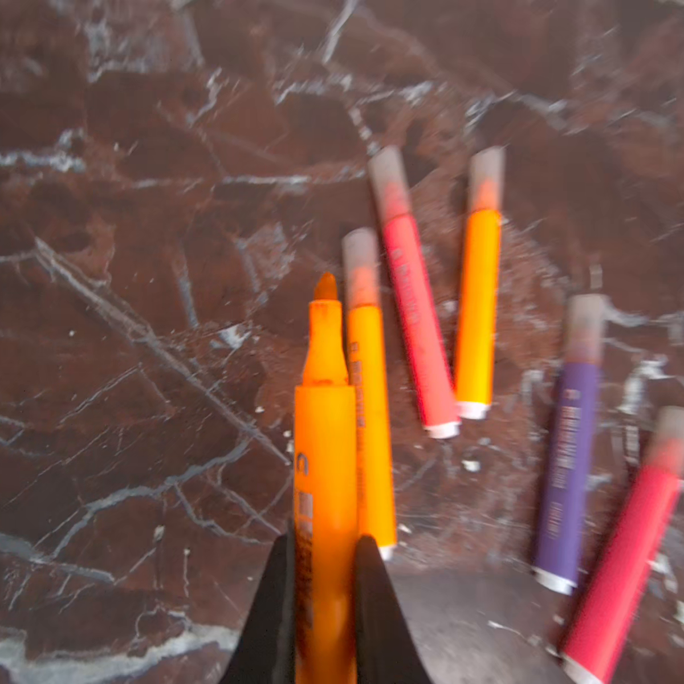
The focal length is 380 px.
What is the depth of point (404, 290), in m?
0.180
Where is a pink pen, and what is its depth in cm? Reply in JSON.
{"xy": [423, 338], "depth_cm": 17.5}
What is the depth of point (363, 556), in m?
0.080
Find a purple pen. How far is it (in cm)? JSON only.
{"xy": [575, 414], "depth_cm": 18.2}
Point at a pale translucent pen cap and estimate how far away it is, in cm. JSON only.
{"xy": [358, 243], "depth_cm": 18.1}
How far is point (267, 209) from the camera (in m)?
0.188
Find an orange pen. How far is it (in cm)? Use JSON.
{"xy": [324, 490], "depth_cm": 8.6}
